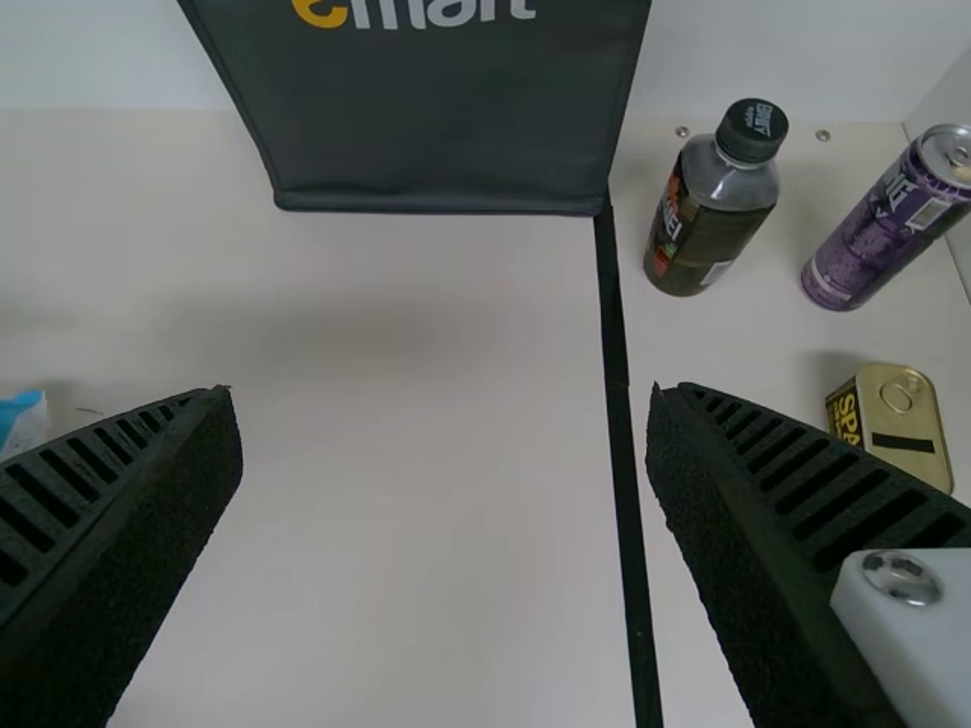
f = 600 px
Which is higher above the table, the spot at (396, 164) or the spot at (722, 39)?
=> spot at (722, 39)
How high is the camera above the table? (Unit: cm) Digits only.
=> 43.8
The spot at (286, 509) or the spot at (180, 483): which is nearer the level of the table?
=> spot at (286, 509)
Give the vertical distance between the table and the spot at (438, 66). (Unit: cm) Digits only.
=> 15.1
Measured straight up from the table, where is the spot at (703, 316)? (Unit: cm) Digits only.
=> 0.0
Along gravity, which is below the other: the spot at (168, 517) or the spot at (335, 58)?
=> spot at (335, 58)
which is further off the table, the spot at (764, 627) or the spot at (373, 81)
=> spot at (764, 627)
